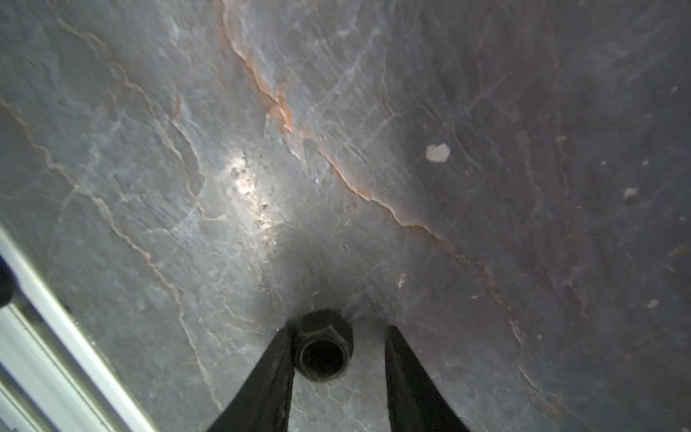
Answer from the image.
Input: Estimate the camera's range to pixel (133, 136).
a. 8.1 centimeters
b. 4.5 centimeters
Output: a
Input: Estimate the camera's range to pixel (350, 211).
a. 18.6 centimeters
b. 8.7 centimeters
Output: b
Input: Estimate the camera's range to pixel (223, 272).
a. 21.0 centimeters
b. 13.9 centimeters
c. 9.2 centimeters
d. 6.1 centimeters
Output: c
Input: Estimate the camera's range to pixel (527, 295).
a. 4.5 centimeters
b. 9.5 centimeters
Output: b
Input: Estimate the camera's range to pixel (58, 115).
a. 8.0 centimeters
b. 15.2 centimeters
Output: a
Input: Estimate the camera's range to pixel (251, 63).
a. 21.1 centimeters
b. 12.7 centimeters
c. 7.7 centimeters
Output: c
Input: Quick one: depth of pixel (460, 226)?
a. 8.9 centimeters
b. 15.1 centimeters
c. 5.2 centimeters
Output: a
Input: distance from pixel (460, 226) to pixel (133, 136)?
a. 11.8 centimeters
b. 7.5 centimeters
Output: a
